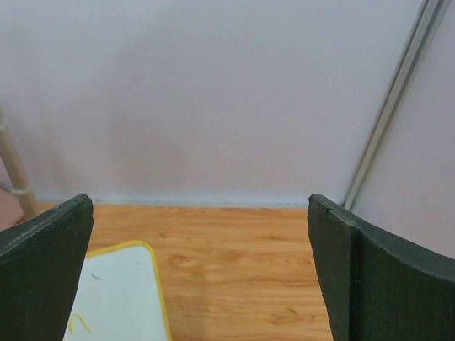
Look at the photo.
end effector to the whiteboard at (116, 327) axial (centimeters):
5.3
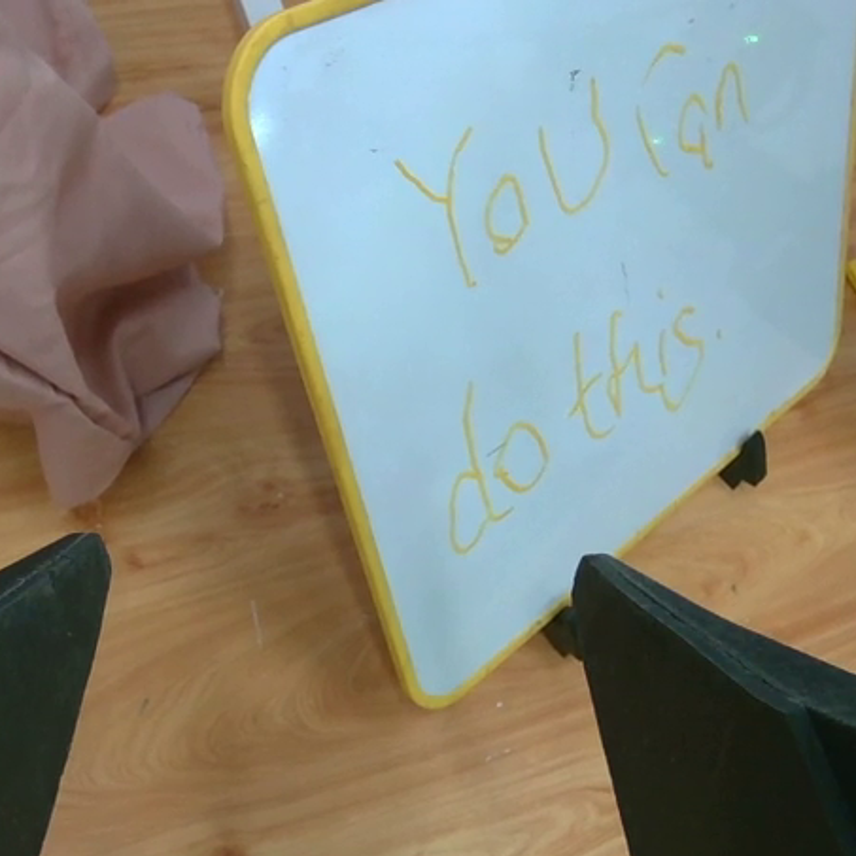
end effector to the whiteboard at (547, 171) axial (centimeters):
18.9
